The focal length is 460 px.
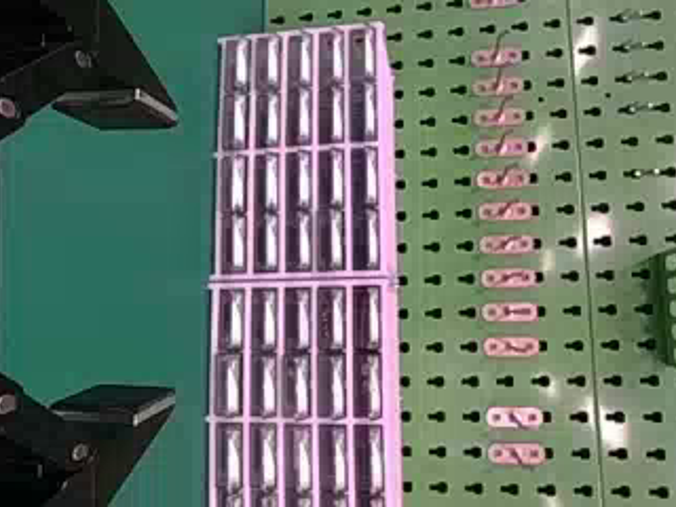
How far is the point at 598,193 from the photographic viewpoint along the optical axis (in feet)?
2.101

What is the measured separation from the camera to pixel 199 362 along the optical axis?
557 mm

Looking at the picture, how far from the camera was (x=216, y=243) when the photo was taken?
593 mm

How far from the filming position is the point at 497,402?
0.635 m

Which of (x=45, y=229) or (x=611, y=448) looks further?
(x=611, y=448)

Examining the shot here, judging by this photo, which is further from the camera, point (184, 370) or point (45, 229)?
point (184, 370)

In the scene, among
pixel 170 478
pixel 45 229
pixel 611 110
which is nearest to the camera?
pixel 45 229

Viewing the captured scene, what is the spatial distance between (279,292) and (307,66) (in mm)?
290

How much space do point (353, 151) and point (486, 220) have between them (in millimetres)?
240

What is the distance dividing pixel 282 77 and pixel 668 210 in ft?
1.884

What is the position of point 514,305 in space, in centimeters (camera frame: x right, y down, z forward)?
(25.9, 7.6, 64.7)

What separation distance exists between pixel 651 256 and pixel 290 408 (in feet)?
1.779

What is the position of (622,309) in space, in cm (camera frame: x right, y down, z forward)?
(40.6, 8.0, 61.4)

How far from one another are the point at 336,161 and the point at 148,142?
0.209 metres

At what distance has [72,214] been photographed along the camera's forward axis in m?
0.379

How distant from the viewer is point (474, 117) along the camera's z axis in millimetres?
695

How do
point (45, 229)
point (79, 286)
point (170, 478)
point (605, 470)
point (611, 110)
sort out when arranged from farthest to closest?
point (611, 110) → point (605, 470) → point (170, 478) → point (79, 286) → point (45, 229)

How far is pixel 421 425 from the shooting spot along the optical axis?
2.144ft

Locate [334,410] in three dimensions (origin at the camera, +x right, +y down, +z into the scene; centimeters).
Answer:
(-0.3, 18.2, 52.8)

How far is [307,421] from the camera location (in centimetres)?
53.3

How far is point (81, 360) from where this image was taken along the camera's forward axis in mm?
380

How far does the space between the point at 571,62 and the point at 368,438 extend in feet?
2.045
